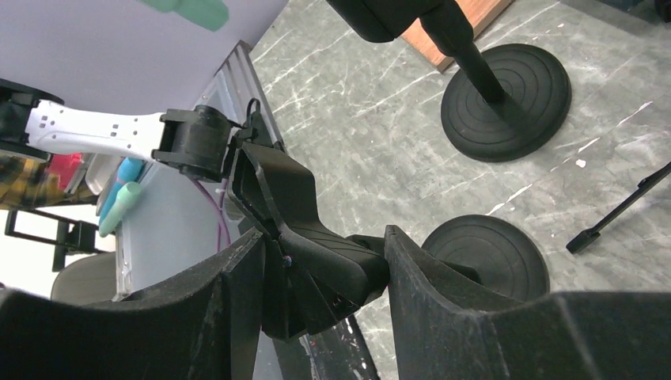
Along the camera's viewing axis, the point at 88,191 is 128.1 centimeters out.
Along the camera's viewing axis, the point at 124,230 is 83.5 centimeters out.
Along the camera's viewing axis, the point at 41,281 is 201.4 centimeters out.
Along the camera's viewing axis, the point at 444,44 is 22.0 centimeters out.
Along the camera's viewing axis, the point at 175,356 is 6.4 centimeters out.
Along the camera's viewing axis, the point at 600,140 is 26.1 centimeters out.
